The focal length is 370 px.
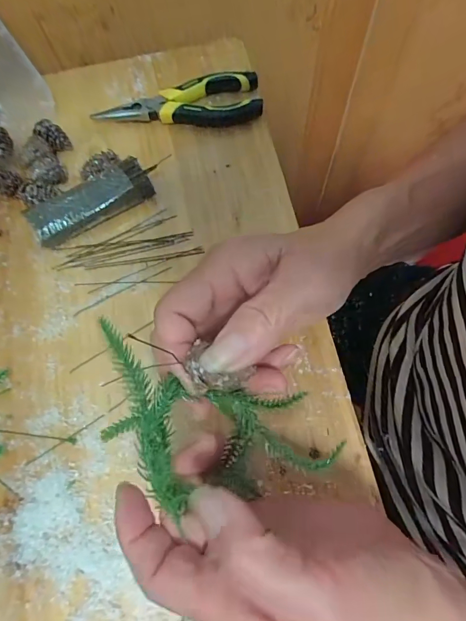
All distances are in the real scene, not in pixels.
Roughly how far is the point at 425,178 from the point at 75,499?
1.047ft

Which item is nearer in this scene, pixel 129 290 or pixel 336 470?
pixel 336 470

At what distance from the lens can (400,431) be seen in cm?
32.7

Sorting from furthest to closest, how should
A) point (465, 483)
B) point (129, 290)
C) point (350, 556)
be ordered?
point (129, 290) > point (465, 483) > point (350, 556)

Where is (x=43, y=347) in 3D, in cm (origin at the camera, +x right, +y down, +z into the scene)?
(-15.0, 2.9, 29.1)

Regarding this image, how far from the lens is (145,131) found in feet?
1.18

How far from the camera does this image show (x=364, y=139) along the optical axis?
0.66m

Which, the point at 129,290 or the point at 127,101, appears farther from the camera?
the point at 127,101

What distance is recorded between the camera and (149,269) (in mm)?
309

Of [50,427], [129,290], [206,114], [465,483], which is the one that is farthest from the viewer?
[206,114]

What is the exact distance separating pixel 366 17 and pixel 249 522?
0.60 m

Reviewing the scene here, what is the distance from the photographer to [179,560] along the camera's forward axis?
0.16 meters

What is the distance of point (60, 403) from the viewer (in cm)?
27.7

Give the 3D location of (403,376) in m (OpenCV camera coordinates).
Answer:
(0.160, 0.062, 0.346)

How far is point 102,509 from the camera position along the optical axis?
25.0 cm

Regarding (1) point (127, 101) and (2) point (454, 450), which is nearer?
(2) point (454, 450)

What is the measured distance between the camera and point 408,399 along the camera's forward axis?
1.092 ft

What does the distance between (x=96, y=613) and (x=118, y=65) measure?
47.6 centimetres

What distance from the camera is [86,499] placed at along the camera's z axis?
0.25 meters

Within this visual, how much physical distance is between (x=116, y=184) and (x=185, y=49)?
0.20m

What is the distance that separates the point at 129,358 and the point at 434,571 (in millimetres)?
164

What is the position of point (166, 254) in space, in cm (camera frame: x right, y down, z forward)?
(-5.6, -4.7, 31.3)

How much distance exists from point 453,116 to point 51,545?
0.80 meters
